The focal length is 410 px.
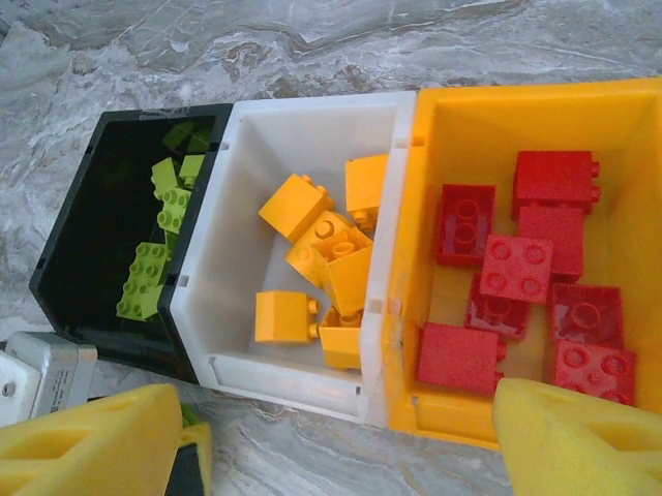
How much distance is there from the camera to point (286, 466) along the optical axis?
25.2 centimetres

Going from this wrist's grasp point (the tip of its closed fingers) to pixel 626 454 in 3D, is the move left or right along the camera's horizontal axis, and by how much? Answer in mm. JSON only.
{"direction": "right", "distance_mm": 43}

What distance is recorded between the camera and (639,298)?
185 millimetres

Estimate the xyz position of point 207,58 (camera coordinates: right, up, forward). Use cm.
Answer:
(-13.0, 19.8, 41.7)

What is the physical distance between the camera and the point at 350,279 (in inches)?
9.69

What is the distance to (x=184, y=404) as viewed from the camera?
0.889ft

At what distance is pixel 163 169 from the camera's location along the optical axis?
1.079ft

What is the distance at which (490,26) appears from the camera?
319 mm

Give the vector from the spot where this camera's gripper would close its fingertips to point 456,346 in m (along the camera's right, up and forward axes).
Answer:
(0.064, -0.016, 0.118)

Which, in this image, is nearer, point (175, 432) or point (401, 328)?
point (175, 432)

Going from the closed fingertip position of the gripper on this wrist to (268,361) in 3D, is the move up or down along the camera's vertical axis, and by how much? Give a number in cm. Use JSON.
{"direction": "down", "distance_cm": 3.1}

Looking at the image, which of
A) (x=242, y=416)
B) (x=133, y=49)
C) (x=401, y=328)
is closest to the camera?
(x=401, y=328)

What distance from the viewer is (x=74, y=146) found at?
1.429ft

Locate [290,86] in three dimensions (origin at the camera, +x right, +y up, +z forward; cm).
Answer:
(-3.8, 14.7, 36.5)

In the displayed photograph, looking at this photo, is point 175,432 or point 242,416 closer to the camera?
point 175,432

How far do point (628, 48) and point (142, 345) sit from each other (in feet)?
1.269

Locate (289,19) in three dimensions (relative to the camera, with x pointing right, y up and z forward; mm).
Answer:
(-43, 228, 397)

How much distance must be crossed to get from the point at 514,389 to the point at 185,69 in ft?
1.459

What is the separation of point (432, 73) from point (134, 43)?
0.358 meters

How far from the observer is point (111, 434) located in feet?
0.223

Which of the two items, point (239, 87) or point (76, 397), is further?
point (239, 87)

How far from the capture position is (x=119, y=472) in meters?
0.070

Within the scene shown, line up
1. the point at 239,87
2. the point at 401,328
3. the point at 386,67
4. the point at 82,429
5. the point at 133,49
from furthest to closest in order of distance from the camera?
1. the point at 133,49
2. the point at 239,87
3. the point at 386,67
4. the point at 401,328
5. the point at 82,429

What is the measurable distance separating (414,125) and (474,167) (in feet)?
0.223

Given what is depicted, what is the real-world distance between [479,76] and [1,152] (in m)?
0.535

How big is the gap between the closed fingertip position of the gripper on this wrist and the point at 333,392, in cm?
13.2

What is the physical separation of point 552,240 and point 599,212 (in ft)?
0.178
